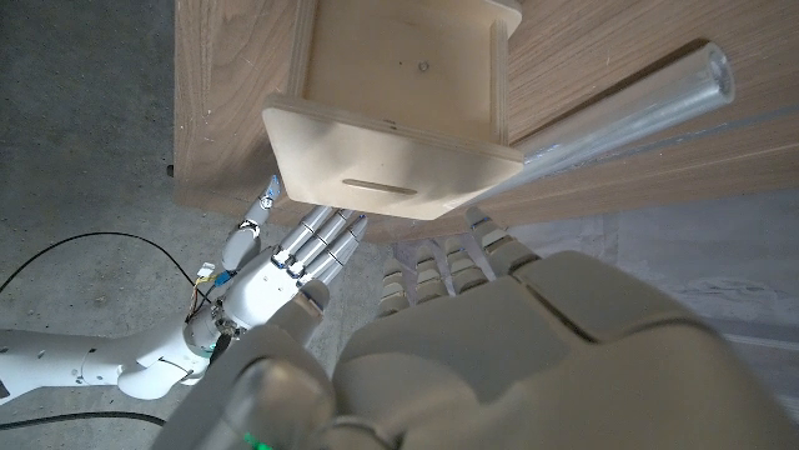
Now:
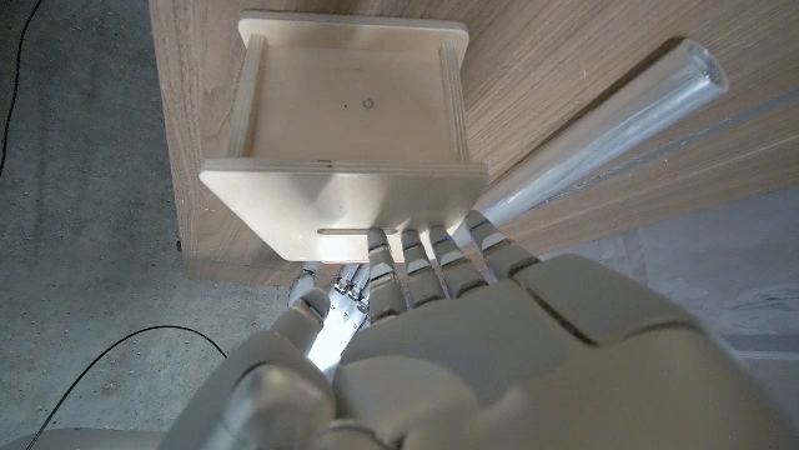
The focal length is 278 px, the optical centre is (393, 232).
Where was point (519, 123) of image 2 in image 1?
[536, 98]
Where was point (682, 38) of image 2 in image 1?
[706, 41]
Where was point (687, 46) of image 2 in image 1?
[708, 50]
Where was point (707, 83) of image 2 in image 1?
[716, 91]
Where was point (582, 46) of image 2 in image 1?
[613, 33]
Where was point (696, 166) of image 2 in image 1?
[684, 163]
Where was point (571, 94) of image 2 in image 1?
[591, 78]
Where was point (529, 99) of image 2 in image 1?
[551, 77]
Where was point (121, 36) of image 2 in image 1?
out of view
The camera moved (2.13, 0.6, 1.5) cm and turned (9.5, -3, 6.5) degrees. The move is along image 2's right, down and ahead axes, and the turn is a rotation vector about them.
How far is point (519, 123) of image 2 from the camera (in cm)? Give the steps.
In image 1: (536, 98)
Lens distortion: small, but non-square pixels can throw off triangulation
Depth ≈ 27.0 cm
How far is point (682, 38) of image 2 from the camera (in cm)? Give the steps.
In image 1: (706, 41)
Lens distortion: small, but non-square pixels can throw off triangulation
Depth ≈ 19.8 cm
